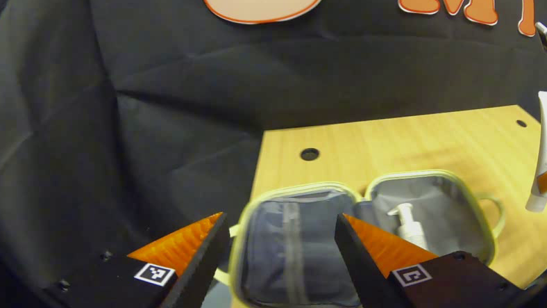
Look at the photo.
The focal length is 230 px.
Prompt: Which is farther away in this picture, the spot at [255, 192] or the spot at [292, 277]?
(A) the spot at [255, 192] (B) the spot at [292, 277]
Response: A

Prompt: Estimate how far from the lens the spot at [468, 176] is.
(A) 1163 millimeters (B) 268 millimeters (C) 713 millimeters (D) 437 millimeters
Response: D

Prompt: Checking: how far is the spot at [121, 84] from my camera right now?
(A) 266 millimeters (B) 1052 millimeters (C) 529 millimeters (D) 134 millimeters
Response: C

